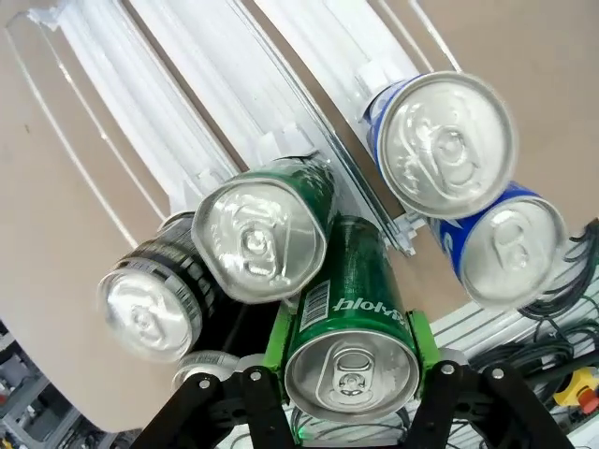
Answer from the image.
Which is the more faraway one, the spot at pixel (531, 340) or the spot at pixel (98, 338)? the spot at pixel (531, 340)
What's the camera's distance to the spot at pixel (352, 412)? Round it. 12 cm
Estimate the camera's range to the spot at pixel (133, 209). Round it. 29 cm
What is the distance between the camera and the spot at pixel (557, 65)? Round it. 19 cm
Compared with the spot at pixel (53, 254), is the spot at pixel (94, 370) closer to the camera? nope
